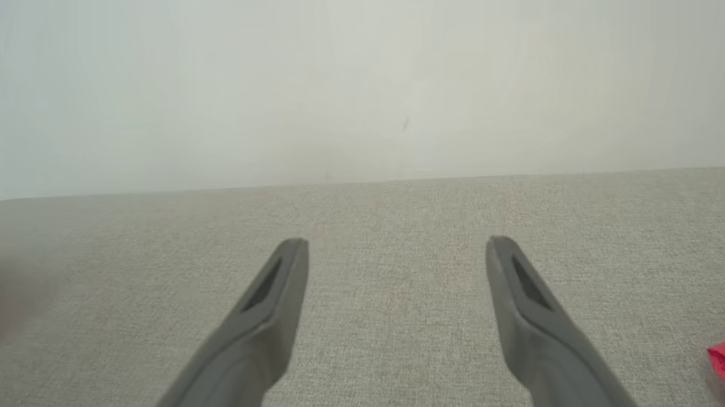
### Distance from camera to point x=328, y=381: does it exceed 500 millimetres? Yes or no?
No

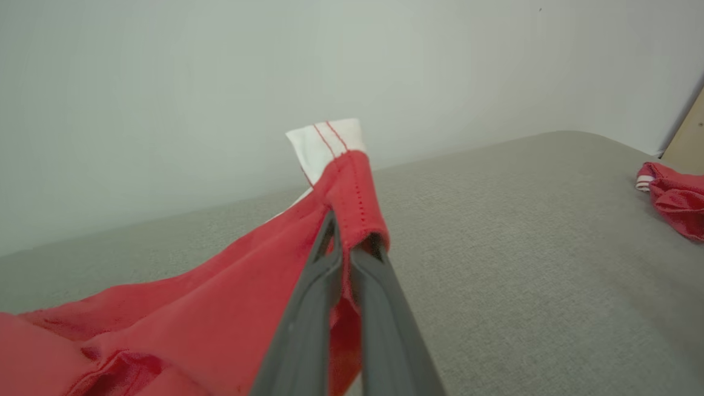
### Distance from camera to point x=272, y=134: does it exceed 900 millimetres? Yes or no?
No

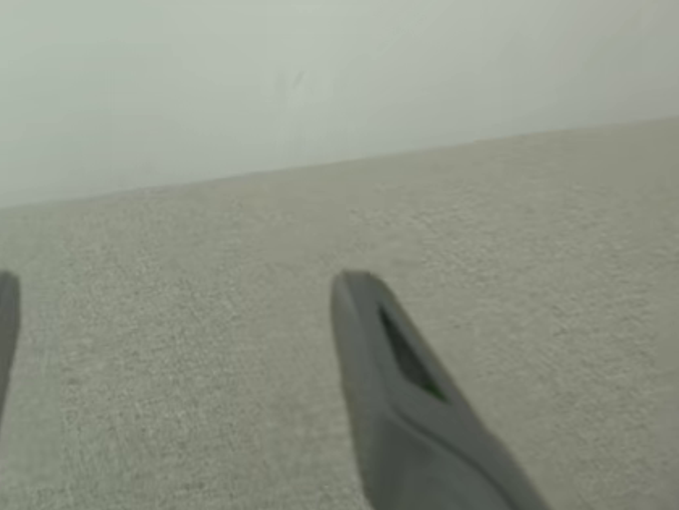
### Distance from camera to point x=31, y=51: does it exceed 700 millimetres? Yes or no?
No

